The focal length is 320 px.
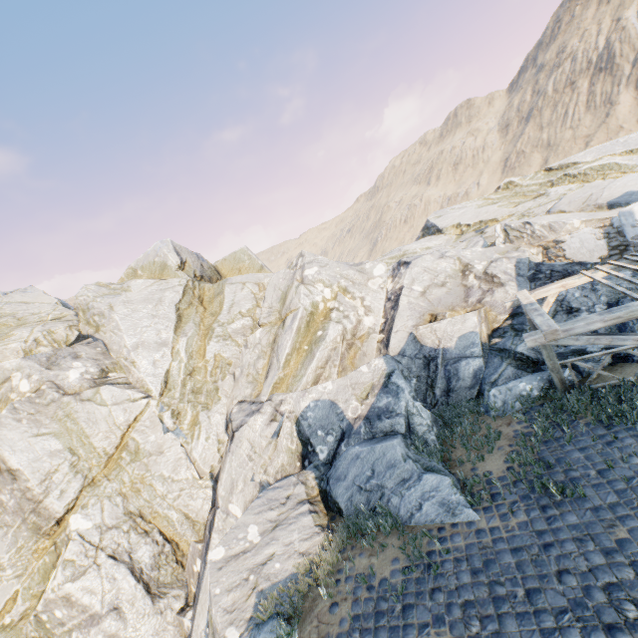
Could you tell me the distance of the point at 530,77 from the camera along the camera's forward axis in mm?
73688

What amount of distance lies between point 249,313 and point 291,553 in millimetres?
12866

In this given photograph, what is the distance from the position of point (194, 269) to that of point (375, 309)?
43.2 ft

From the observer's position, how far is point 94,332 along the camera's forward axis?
59.5 feet

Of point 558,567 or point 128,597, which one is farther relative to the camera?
point 128,597

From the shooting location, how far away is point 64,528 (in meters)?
13.1

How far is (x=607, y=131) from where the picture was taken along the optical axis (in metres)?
44.0

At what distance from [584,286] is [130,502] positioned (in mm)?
19158

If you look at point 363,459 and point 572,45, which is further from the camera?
point 572,45

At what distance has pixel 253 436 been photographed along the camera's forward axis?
12430 millimetres

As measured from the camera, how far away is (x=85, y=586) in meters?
12.2

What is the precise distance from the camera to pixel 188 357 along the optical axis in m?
16.6

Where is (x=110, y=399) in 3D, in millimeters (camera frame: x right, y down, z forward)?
(-9800, 3766, 14969)

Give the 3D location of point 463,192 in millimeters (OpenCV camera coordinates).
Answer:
(31892, -27919, 70625)

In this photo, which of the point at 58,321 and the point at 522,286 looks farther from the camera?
the point at 58,321

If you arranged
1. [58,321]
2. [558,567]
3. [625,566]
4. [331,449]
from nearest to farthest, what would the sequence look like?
[625,566]
[558,567]
[331,449]
[58,321]

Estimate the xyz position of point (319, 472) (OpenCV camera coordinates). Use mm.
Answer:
(15, 4737, 9875)

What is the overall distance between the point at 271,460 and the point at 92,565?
336 inches

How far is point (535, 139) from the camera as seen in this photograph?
58281 mm

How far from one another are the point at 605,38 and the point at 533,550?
80395 millimetres

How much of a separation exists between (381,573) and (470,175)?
8538 cm

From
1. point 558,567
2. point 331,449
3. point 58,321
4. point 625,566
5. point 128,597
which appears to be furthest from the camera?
point 58,321

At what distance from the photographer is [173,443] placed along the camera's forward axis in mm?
14438
